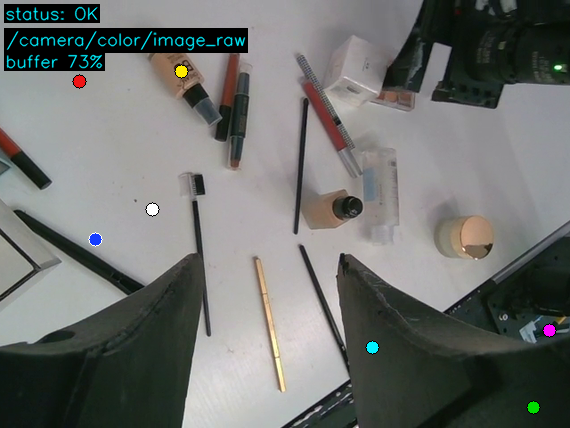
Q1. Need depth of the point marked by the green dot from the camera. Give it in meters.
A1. around 0.042 m

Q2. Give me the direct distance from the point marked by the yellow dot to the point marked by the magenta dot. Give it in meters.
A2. around 0.624 m

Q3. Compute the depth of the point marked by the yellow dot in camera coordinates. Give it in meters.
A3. around 0.388 m

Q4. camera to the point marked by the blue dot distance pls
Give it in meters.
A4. around 0.382 m

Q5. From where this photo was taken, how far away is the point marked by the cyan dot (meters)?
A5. around 0.095 m

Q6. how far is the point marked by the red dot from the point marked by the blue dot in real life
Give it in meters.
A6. around 0.163 m

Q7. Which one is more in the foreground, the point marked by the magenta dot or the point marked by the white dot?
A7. the point marked by the white dot

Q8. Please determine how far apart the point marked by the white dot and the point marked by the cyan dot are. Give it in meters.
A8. around 0.350 m

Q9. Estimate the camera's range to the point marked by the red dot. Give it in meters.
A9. around 0.385 m

